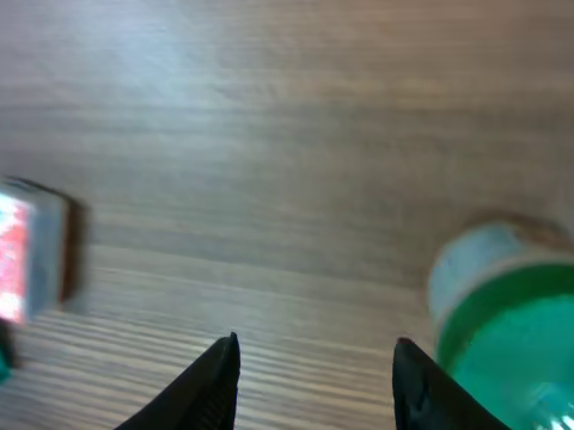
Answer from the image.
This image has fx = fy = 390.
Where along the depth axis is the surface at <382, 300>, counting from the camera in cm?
18.5 cm

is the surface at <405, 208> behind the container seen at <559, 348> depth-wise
yes

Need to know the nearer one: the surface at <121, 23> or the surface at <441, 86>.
the surface at <441, 86>

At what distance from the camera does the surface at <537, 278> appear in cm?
9.1 cm

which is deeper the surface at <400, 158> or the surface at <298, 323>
the surface at <298, 323>

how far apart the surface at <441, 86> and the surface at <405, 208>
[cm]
5.4 cm

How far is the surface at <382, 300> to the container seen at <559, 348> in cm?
10.4 cm

